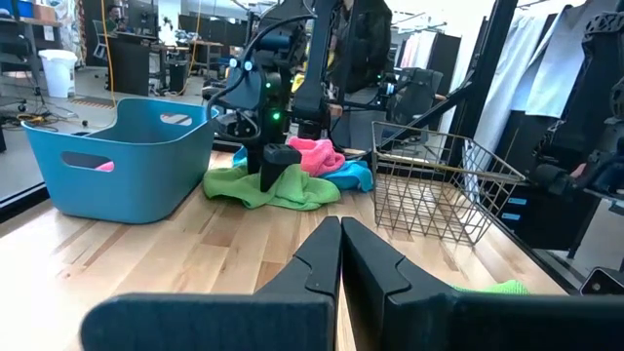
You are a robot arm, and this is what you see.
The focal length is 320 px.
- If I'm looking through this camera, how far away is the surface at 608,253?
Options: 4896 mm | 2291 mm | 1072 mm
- 2291 mm
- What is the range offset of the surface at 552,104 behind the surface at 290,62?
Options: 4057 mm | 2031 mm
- 2031 mm
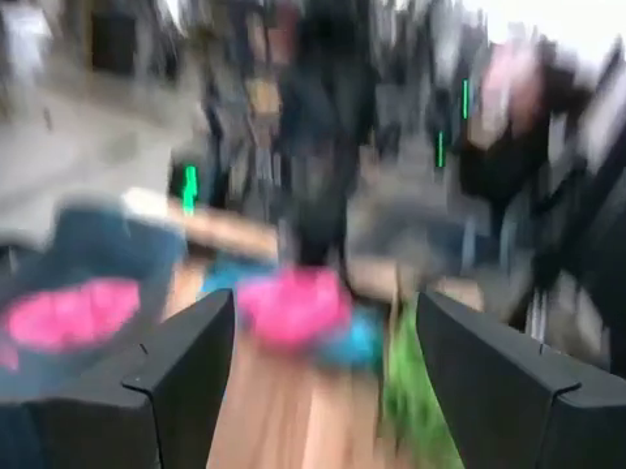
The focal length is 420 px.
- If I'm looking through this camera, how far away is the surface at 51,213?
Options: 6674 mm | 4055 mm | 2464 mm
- 2464 mm
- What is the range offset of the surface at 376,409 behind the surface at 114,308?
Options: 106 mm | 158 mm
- 106 mm
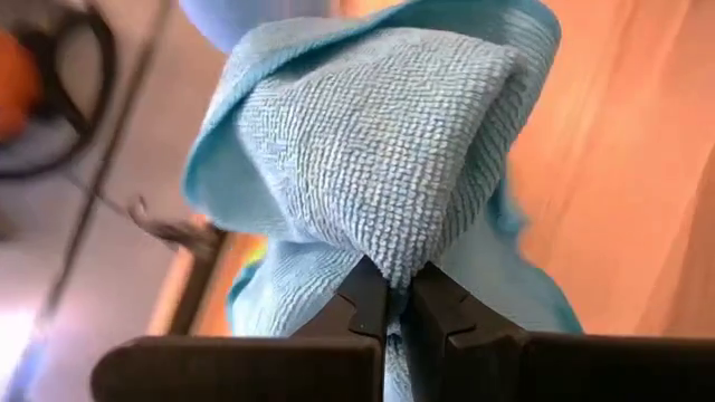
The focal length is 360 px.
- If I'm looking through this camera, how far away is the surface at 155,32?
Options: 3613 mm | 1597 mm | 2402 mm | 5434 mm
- 1597 mm
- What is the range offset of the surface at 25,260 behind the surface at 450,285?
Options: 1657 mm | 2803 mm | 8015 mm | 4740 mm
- 1657 mm
